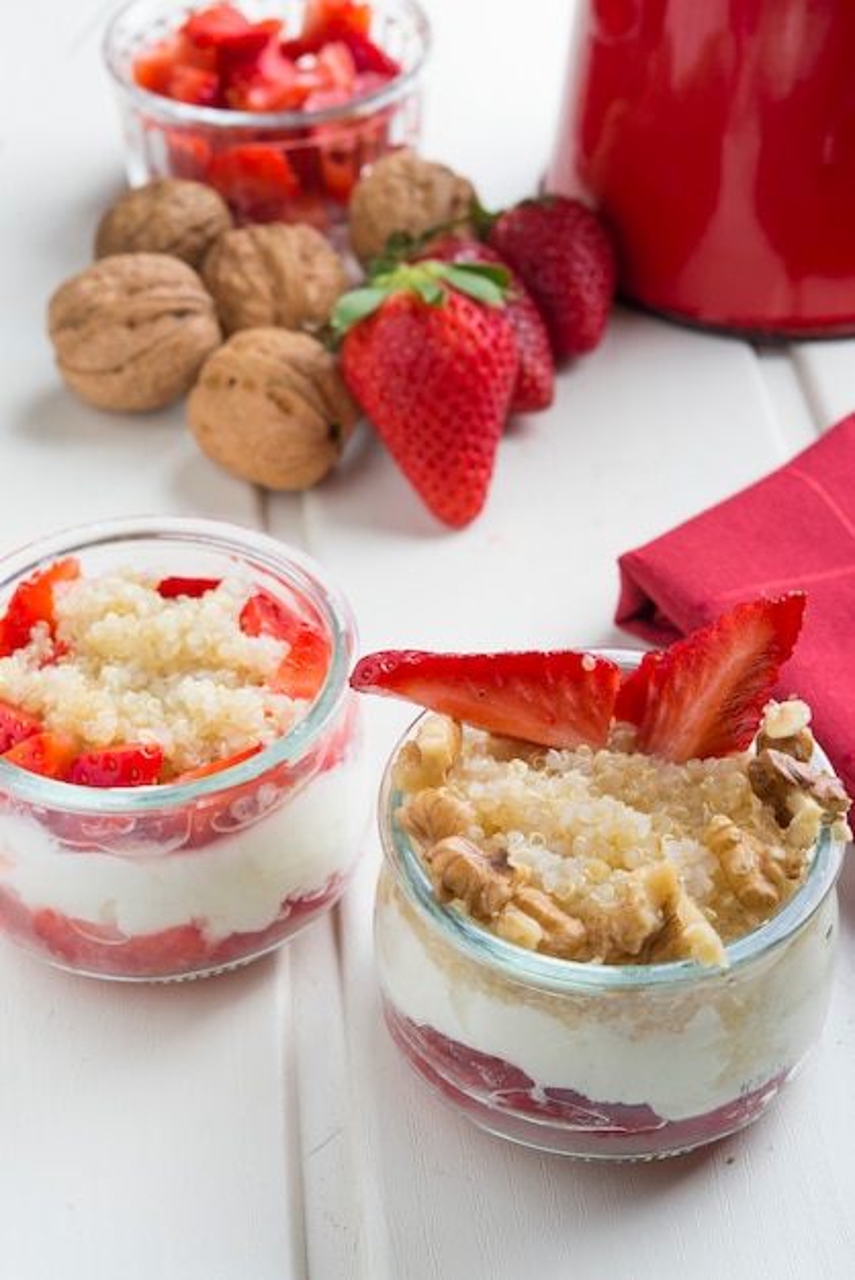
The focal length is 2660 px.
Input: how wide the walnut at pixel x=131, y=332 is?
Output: 4 centimetres
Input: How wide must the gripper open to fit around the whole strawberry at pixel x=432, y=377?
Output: 4 centimetres
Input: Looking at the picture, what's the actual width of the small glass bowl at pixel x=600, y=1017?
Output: 9 centimetres
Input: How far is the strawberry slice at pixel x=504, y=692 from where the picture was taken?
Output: 48 centimetres
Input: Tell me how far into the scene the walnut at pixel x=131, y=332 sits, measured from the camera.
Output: 64 centimetres
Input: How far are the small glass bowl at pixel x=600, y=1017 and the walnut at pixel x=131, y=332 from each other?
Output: 26 centimetres
